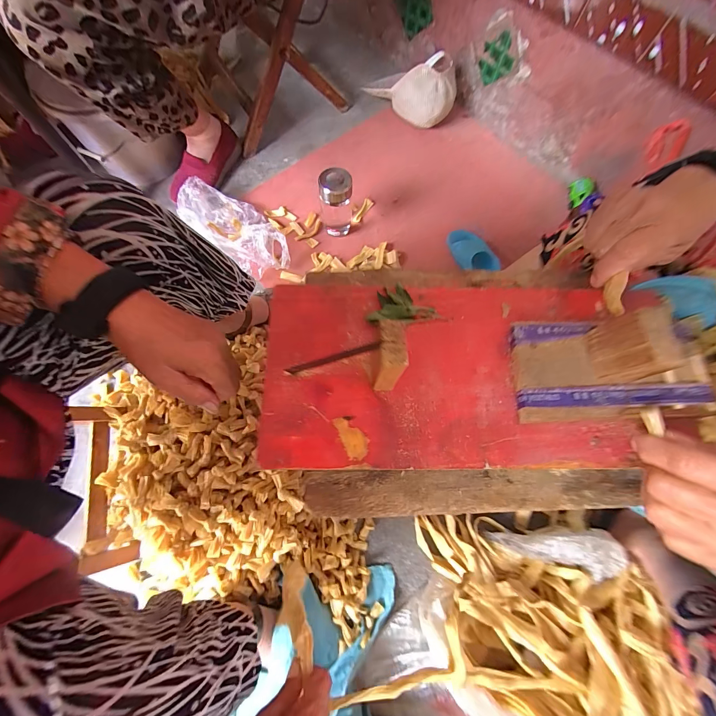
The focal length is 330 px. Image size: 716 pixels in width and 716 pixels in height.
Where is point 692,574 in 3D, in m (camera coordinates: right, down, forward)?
(0.476, 0.308, 0.468)

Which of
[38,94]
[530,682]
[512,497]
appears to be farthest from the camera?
[38,94]

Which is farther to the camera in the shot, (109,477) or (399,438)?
(109,477)

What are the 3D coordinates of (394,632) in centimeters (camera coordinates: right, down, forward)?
(6.4, 48.4, 58.0)

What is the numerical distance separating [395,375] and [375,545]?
0.54 m

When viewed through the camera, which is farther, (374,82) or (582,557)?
(374,82)

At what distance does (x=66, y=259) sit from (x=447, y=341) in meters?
0.33

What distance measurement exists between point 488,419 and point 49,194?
41.7cm

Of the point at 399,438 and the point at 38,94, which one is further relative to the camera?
the point at 38,94

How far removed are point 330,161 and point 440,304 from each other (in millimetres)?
768

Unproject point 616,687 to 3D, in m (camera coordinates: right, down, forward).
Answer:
(0.375, 0.477, 0.476)

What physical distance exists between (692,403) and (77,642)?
1.658 feet

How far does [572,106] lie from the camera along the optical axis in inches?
33.05

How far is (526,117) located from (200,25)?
0.83 metres

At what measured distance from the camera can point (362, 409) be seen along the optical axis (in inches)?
11.11

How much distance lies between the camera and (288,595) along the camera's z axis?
0.38m

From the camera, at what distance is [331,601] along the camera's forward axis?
1.901 feet

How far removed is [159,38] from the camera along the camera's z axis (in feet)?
1.72

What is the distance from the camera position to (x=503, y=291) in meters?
0.32

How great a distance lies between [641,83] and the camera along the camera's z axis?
0.72 meters

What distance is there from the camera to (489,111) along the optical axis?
0.98m

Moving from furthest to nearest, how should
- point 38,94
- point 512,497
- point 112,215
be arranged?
point 38,94, point 112,215, point 512,497

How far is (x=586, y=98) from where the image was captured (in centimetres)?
81.3
